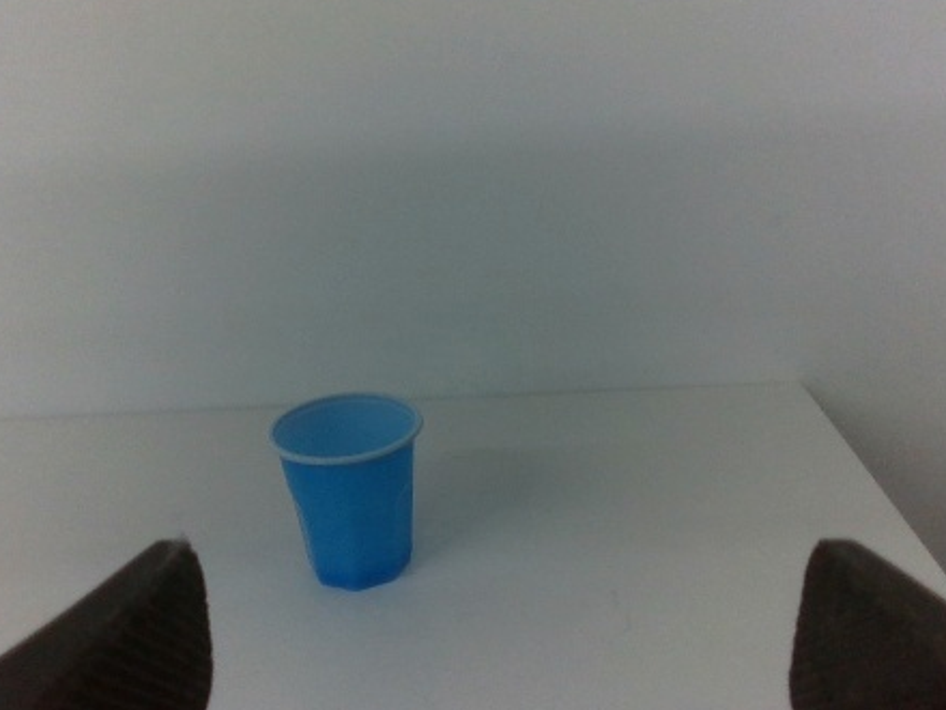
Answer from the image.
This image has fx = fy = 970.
Across, is the cup bigger than 2 cm?
[a] Yes [b] No
=> a
depth of the cup
[a] 47.2 cm [b] 23.5 cm
=> a
